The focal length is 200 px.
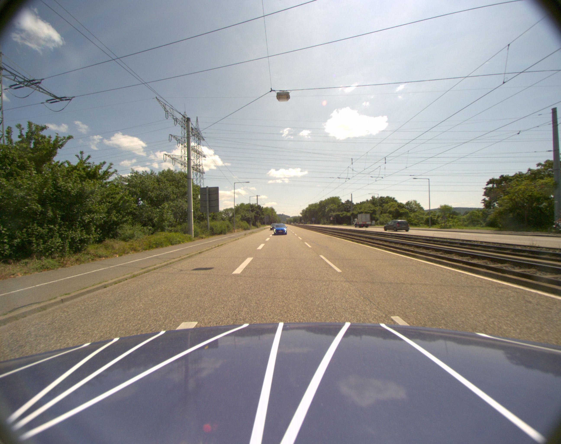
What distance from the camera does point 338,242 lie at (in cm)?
1479

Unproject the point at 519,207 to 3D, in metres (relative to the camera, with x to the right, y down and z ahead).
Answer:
(25.38, -1.76, 21.01)

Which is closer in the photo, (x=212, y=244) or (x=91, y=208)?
(x=91, y=208)

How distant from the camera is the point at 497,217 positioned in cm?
2243

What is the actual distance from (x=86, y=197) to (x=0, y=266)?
3.18 metres

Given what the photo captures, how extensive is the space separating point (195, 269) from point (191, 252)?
4.60 metres

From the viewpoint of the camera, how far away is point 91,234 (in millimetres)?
8384

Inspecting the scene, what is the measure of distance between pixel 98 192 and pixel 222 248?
737cm

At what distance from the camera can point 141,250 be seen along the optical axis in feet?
36.6

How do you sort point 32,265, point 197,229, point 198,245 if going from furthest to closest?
point 197,229 → point 198,245 → point 32,265

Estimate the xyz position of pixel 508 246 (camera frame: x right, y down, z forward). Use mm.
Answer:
(11511, 1138, 9984)

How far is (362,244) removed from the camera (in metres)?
12.5

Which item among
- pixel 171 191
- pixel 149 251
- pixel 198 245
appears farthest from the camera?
pixel 171 191

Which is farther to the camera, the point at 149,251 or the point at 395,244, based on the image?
the point at 395,244

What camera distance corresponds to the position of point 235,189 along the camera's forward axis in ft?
110

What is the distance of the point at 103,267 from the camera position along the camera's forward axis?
25.4 ft

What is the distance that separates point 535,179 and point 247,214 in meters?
46.9

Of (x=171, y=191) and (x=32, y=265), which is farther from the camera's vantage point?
(x=171, y=191)

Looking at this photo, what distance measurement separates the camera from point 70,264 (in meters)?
7.39

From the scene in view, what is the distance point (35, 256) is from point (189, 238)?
10305 mm

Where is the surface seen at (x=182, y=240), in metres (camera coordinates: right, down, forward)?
(-7.74, 1.30, 15.45)

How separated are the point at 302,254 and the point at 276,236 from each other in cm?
1340

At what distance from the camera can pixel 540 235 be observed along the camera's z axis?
16504 mm
